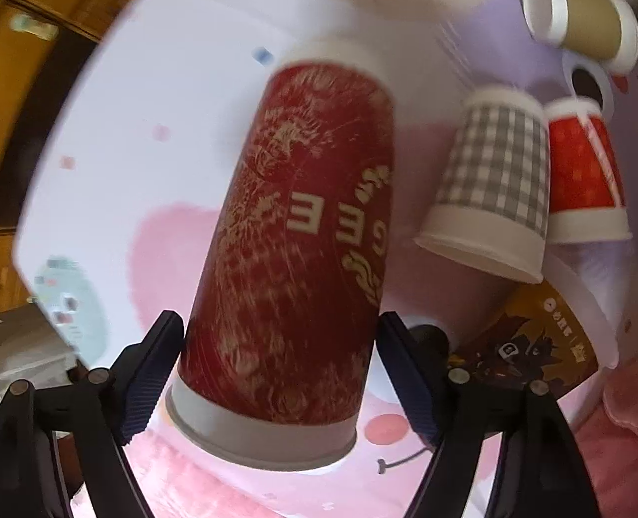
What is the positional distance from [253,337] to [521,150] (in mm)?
144

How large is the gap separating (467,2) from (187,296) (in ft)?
1.085

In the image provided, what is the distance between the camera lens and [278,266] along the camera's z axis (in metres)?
0.091

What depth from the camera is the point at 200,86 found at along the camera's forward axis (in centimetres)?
19.1

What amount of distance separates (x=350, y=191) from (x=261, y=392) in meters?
0.071

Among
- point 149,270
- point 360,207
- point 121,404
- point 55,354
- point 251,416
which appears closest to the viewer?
point 121,404

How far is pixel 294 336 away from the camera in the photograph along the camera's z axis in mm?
86

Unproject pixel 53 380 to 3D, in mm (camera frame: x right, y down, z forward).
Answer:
(-1269, 660, 992)

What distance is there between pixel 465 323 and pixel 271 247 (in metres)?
0.170

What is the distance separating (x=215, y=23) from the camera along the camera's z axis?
0.180 m

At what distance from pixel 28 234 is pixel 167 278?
0.218 metres

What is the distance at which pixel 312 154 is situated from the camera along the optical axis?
103 millimetres

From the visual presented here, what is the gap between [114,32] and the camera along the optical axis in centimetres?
18.6

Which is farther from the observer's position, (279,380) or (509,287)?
(509,287)

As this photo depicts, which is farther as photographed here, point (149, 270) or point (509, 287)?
point (149, 270)

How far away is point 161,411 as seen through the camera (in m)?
0.242

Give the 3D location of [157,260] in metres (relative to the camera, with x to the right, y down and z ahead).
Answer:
(-0.125, 0.003, 0.215)

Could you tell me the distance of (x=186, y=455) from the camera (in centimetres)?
25.0

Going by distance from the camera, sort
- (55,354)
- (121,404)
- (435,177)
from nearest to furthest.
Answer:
(121,404) → (435,177) → (55,354)

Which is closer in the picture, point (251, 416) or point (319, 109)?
point (251, 416)

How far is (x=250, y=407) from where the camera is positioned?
0.080m

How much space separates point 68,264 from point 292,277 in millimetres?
276

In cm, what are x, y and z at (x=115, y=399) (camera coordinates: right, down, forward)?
(-5.0, 3.8, 5.9)
